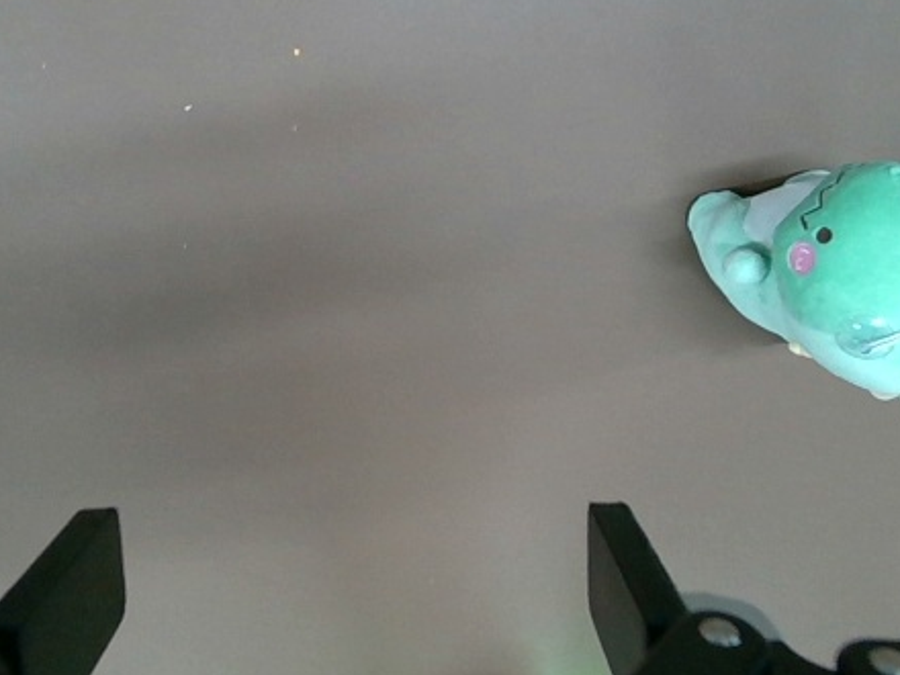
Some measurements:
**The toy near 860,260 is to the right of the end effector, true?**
yes

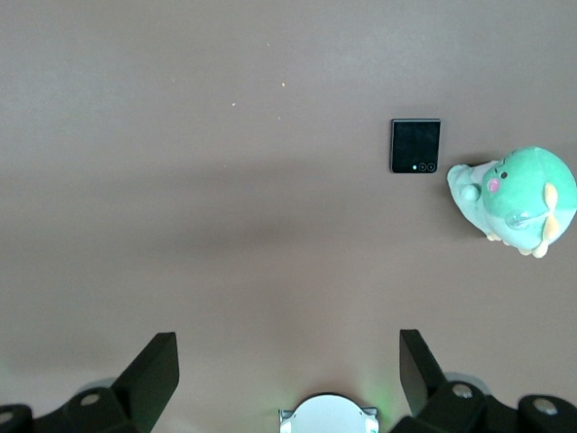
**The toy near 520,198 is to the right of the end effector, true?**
yes

